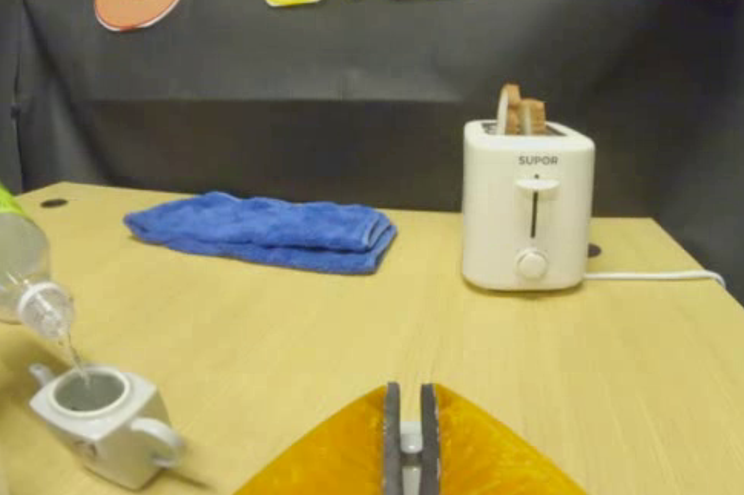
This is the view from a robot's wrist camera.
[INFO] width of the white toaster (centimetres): 12.4
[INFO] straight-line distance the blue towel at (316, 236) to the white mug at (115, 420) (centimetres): 39.3
